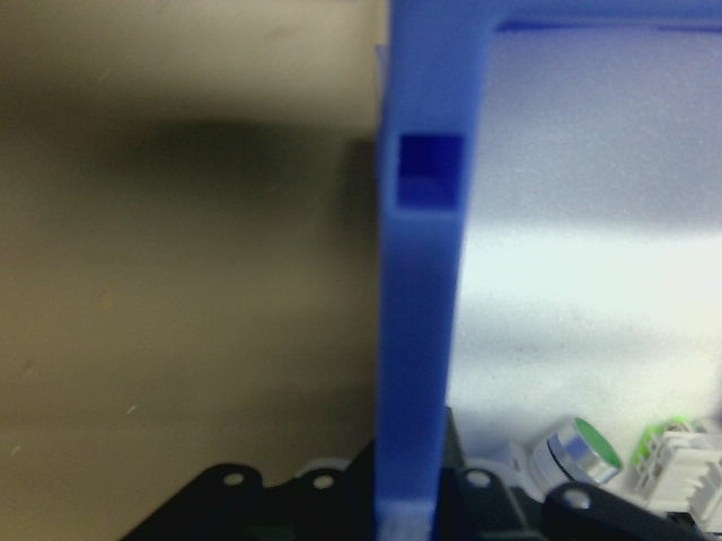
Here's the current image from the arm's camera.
[request] In the actual world, the point at x=634, y=478 is how far from the point at x=305, y=451?
[reply] 5.6 inches.
[request] How far is the point at x=634, y=478 from me, looking through this camera?
[reply] 8.8 inches.
[request] Judging from the image, how far is the point at x=345, y=513 from the point at x=323, y=520?
[reply] 0.2 inches.
[request] Tell me how far into the scene the point at x=305, y=451 sits, measured from the camera.
[reply] 8.4 inches.
[request] Camera-to-point at x=345, y=513 range?
[reply] 4.1 inches.
[request] From this vantage point, how far off is the point at x=323, y=520?
[reply] 3.9 inches.
